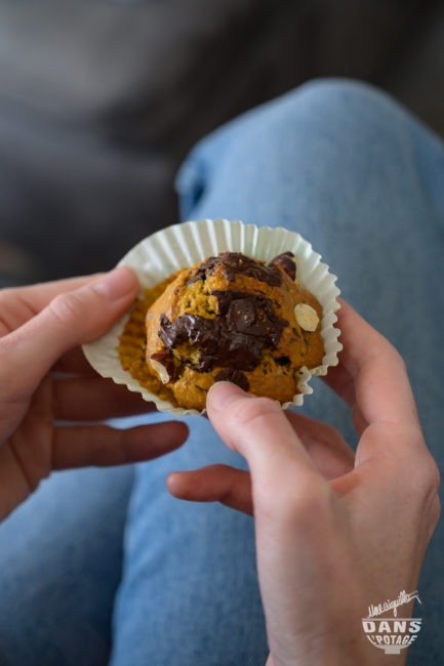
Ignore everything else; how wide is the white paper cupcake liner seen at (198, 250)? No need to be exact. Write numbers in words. Nine centimetres
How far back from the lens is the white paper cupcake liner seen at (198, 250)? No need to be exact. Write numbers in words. Thirty-one centimetres
